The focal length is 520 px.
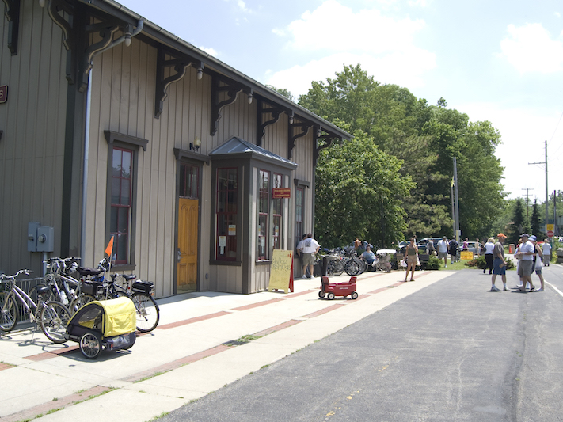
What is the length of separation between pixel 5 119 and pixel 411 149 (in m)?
37.9

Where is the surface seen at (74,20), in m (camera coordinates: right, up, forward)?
(-4.02, 3.69, 9.91)

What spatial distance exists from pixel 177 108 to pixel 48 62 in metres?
3.30

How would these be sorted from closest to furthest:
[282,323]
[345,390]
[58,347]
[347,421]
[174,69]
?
[347,421] < [345,390] < [58,347] < [282,323] < [174,69]

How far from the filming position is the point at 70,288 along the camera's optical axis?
851 cm

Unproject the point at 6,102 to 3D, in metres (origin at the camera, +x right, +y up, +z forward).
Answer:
(-5.76, 2.28, 10.66)

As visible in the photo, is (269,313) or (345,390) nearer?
(345,390)

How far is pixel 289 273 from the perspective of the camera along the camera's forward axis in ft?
46.6

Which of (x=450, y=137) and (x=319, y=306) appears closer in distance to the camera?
(x=319, y=306)

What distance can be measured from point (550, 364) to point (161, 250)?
815cm

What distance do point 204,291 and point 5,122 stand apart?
6.20 meters

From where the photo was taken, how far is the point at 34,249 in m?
9.75

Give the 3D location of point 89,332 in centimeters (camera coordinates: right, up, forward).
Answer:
(-265, -168, 706)

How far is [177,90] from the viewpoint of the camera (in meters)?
12.7

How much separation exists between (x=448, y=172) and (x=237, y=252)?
4616 centimetres

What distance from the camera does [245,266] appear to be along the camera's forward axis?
13585mm

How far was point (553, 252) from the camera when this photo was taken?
138ft

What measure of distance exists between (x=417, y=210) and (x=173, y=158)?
36006 millimetres

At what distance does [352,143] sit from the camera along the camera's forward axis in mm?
28774

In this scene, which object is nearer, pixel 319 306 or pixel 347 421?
pixel 347 421

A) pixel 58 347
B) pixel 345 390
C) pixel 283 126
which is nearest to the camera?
pixel 345 390

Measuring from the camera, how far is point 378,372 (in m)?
6.48

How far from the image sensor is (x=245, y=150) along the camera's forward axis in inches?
548
